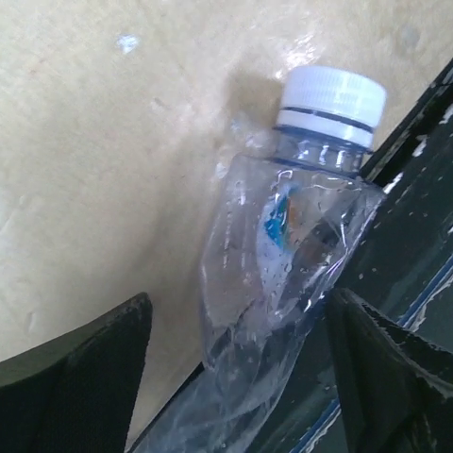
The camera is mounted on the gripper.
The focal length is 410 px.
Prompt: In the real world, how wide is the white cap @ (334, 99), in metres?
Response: 0.018 metres

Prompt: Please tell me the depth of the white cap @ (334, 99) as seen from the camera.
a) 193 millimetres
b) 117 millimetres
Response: b) 117 millimetres

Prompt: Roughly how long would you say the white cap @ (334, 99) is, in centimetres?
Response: 3.1 centimetres

